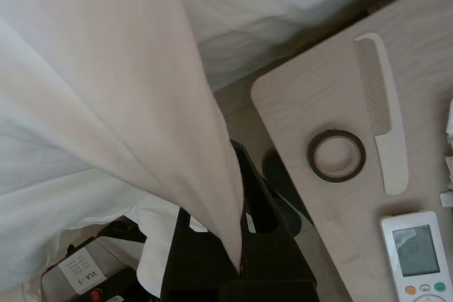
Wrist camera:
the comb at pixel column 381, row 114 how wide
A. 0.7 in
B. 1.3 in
B. 1.3 in
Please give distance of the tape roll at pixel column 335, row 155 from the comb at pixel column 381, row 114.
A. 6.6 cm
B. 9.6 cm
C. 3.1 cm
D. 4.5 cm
A. 6.6 cm
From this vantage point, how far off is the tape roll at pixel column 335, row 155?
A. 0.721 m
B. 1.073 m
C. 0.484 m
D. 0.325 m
D. 0.325 m
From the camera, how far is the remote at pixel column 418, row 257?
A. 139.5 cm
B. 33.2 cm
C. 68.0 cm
B. 33.2 cm
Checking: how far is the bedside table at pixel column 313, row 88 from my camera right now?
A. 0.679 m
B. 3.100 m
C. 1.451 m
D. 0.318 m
D. 0.318 m
